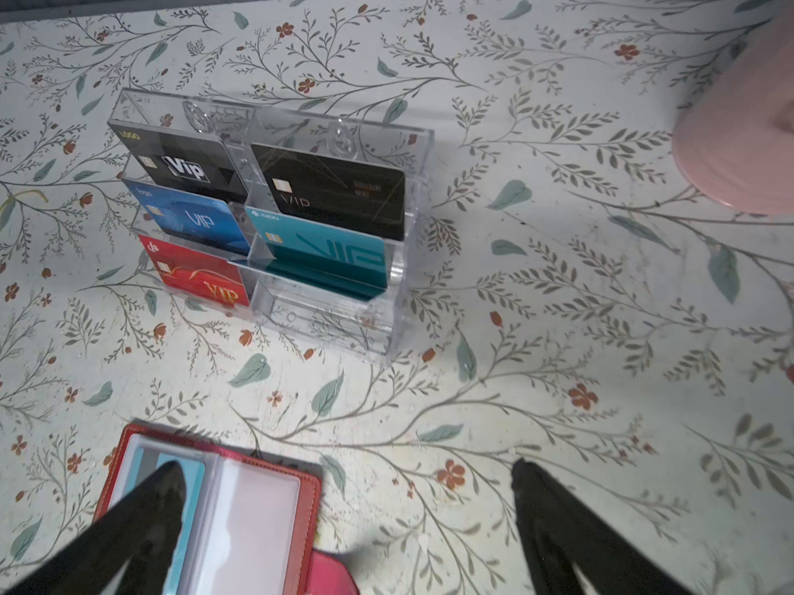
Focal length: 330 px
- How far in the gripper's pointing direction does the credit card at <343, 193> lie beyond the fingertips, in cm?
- Roughly 12.8 centimeters.
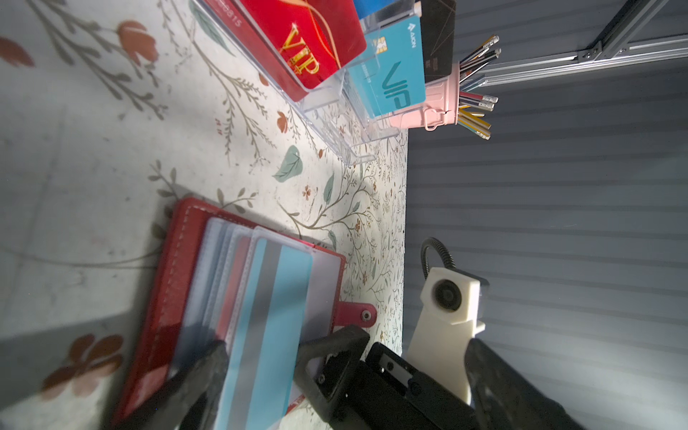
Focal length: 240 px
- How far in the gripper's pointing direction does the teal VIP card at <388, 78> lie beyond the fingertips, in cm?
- Roughly 16.0 centimeters.
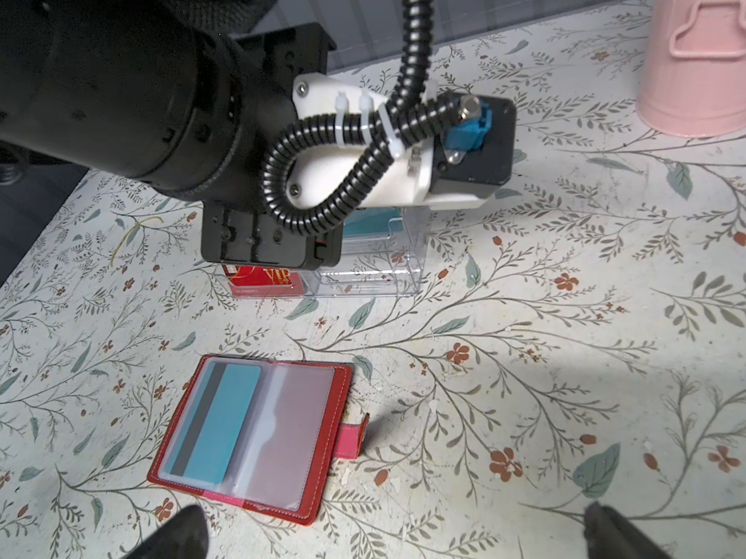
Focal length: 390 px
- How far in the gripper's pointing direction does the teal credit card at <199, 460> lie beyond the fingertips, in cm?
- Roughly 15.0 centimeters.
